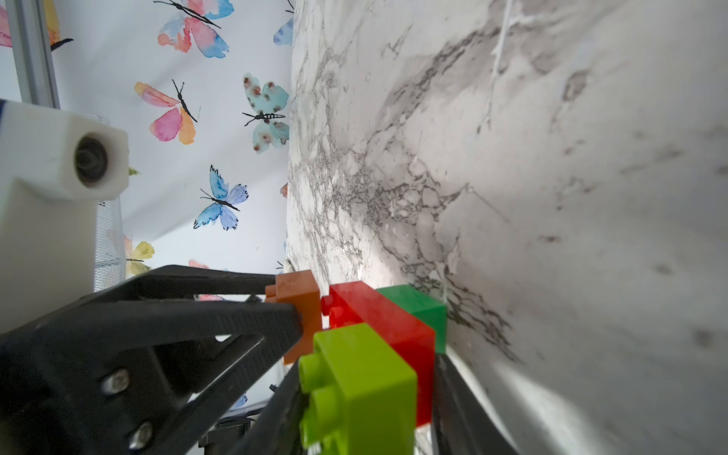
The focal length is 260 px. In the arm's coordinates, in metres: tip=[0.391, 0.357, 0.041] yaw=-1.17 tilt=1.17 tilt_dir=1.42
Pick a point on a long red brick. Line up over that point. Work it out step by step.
Long red brick: at (388, 327)
Where the gripper would land: (436, 354)
Error right in the picture ≈ 0.008 m (measured parallel to the ground, though from here the point appears left of the landing spot)
Error up in the picture ≈ 0.017 m
Picture right, in the arm's axes = (cos(yaw), sin(yaw)) = (cos(-1.17), sin(-1.17)) = (0.390, -0.921)
Picture up, in the arm's axes = (-sin(yaw), cos(yaw)) = (0.921, 0.390)
Move = error right × picture right + error up × picture up = 0.008 × (0.390, -0.921) + 0.017 × (0.921, 0.390) = (0.019, -0.001) m
Goal = tip + move = (0.391, 0.357) + (0.019, -0.001) = (0.410, 0.356) m
Length of the move = √(0.019² + (-0.001)²) = 0.019 m
Lined up before the move (within 0.02 m)? 0.019 < 0.02, so yes
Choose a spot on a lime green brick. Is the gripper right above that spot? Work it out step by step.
Lime green brick: at (355, 382)
Where the gripper would land: (436, 354)
Error right in the picture ≈ 0.030 m (measured parallel to the ground, though from here the point appears left of the landing spot)
Error up in the picture ≈ 0.014 m (measured parallel to the ground, though from here the point appears below the landing spot)
Picture right, in the arm's axes = (cos(yaw), sin(yaw)) = (cos(-1.17), sin(-1.17)) = (0.390, -0.921)
Picture up, in the arm's axes = (-sin(yaw), cos(yaw)) = (0.921, 0.390)
Move = error right × picture right + error up × picture up = 0.030 × (0.390, -0.921) + 0.014 × (0.921, 0.390) = (0.025, -0.022) m
Goal = tip + move = (0.391, 0.357) + (0.025, -0.022) = (0.416, 0.335) m
Length of the move = √(0.025² + (-0.022)²) = 0.033 m
Lined up (within 0.02 m)? 0.033 ≥ 0.02, so no
